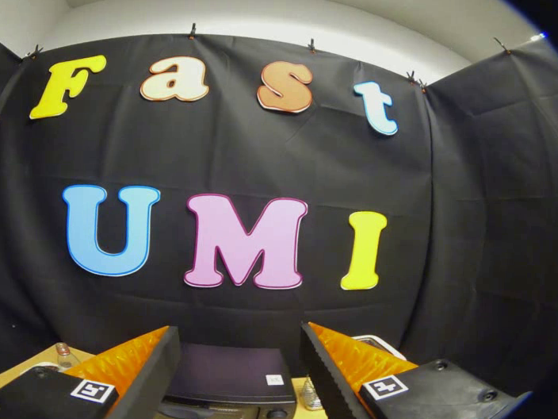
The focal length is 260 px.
Does the surface at (306, 273) or the surface at (449, 197) sit farther from the camera?

the surface at (449, 197)

Could you work out the distance between the surface at (112, 183) and the surface at (411, 135)? No need to be exact. Write numbers in words.

sixty-one inches

Which is nearer in depth, the surface at (414, 249) or the surface at (112, 183)?

the surface at (112, 183)

i need the depth for the surface at (335, 155)
No need to be exact. Write numbers in words.

forty-three inches

i need the depth for the surface at (411, 135)
No need to be exact. Write numbers in words.

fifty-two inches

So how far away from us is the surface at (434, 190) in this picture? No need to be exact. Write numbers in words.

fifty-one inches

How far is the surface at (449, 197) located from the surface at (306, 273)? No need to be exact. Write numbers in words.

thirty-nine inches

What is the Euclidean distance between the surface at (335, 155) and the surface at (434, 190)? No need to be exact. Write numbers in words.

twenty-eight inches

